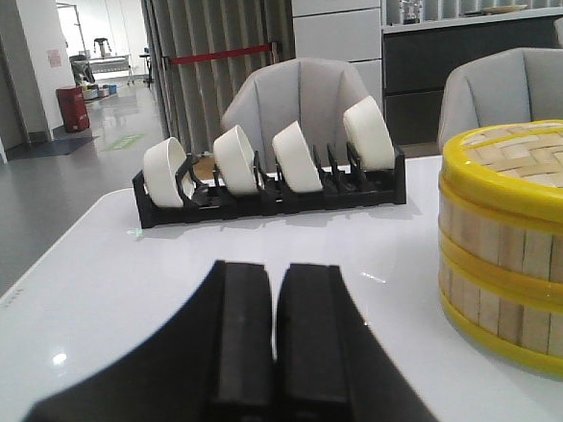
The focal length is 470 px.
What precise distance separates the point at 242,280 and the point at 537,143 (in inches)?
13.81

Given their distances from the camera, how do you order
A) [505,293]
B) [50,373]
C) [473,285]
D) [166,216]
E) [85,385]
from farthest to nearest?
1. [166,216]
2. [50,373]
3. [473,285]
4. [505,293]
5. [85,385]

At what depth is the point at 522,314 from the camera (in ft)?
1.18

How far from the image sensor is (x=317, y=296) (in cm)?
10.2

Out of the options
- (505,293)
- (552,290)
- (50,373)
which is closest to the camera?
(552,290)

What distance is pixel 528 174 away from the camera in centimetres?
34.6

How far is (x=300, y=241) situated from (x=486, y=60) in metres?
0.73

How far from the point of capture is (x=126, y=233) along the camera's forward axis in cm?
70.4

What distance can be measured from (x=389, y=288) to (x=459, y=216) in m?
0.14

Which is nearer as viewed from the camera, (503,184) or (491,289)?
(503,184)

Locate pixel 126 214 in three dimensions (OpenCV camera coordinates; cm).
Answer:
(-25.8, 0.5, 78.3)

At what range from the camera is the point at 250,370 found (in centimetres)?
8.2

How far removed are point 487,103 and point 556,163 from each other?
2.504 ft

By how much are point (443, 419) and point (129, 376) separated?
31.9 centimetres

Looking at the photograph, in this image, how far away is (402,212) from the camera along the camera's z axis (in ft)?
2.22

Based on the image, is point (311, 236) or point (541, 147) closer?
point (541, 147)

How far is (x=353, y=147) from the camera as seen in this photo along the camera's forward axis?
2.397 ft

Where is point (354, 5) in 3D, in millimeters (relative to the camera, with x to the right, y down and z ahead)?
(466, -1308, 2957)

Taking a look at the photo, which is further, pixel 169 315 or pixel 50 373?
pixel 169 315

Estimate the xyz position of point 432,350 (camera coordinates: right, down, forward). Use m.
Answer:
(0.126, 0.116, 0.403)

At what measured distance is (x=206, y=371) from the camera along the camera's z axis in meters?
0.08

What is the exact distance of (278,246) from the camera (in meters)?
0.61

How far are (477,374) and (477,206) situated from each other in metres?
0.13
